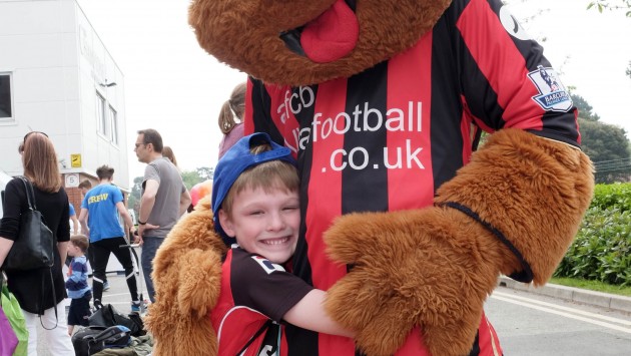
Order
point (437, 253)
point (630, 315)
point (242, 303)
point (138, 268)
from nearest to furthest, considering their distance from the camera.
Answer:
point (437, 253) → point (242, 303) → point (630, 315) → point (138, 268)

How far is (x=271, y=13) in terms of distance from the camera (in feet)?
4.43

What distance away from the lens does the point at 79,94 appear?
20.0 metres

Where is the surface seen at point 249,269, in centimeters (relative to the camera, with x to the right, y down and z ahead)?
(-16, 22, 158)

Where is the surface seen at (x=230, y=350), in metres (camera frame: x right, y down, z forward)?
(-0.21, 0.44, 1.64)

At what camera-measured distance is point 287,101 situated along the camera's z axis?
174 cm

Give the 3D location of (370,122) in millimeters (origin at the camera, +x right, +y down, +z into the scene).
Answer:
(124, -125, 1466)

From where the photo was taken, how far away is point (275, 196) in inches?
65.1

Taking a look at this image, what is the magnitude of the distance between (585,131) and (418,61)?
206ft

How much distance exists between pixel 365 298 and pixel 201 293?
17.9 inches

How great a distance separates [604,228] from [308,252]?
29.5 feet

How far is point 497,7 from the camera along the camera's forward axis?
1.44m

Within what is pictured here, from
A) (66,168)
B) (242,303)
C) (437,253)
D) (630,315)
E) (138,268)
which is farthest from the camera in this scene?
(66,168)

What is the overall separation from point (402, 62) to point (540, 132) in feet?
1.11

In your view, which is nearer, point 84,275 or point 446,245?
point 446,245

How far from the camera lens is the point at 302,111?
1.66m

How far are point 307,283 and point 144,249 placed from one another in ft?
17.6

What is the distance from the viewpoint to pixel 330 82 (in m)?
1.54

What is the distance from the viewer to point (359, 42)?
136 centimetres

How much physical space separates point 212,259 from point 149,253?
17.0ft

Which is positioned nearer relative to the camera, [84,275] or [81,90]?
[84,275]

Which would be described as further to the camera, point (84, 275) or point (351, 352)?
point (84, 275)

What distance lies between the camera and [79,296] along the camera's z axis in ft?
22.5
